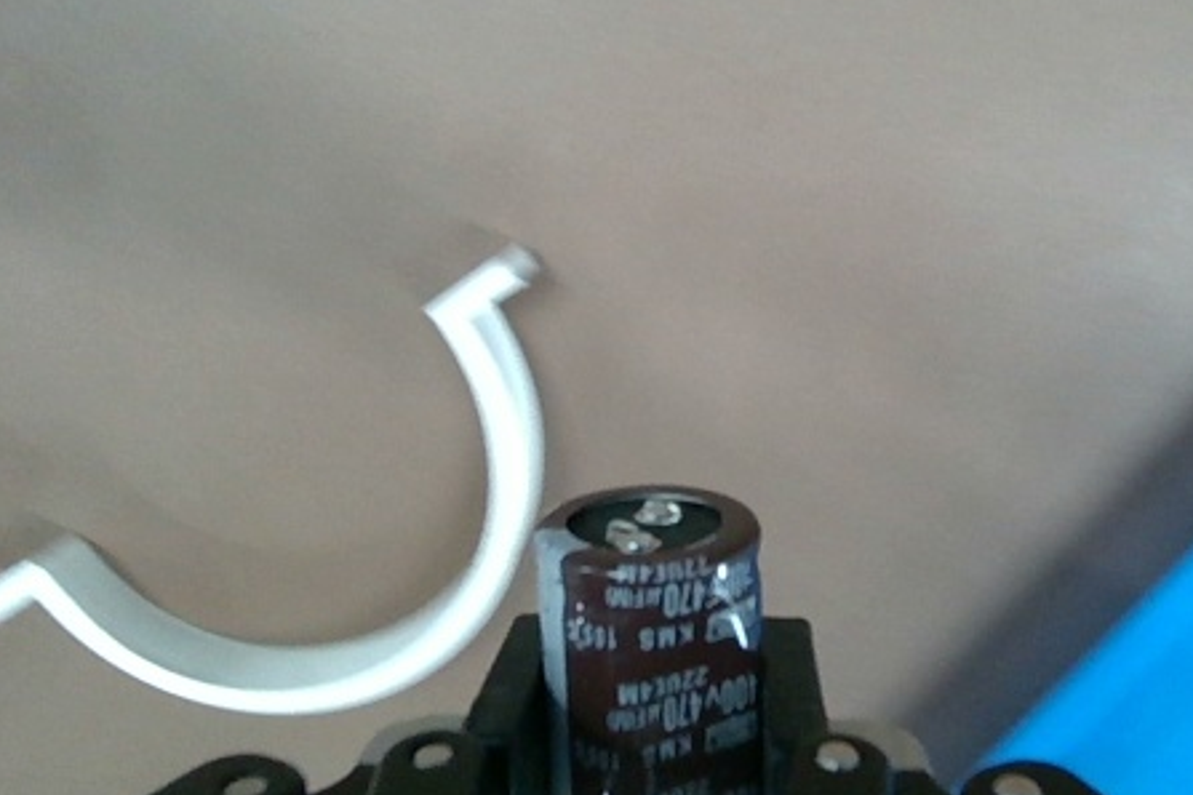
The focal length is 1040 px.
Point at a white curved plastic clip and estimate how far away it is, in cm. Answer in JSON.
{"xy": [407, 652], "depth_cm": 31.1}
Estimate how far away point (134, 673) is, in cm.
31.0
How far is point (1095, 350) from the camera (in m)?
0.308
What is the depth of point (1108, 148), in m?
0.293
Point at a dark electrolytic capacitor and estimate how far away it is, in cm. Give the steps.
Location: (652, 670)
Endpoints: (551, 722), (759, 714)
Apparent size = sqrt((759 - 551)^2 + (722 - 714)^2) = 208 px
Physical size: about 2.7 cm
Distance from the camera = focal length * physical size / apparent size = 1040 * 2.7 / 208 = 13.5 cm
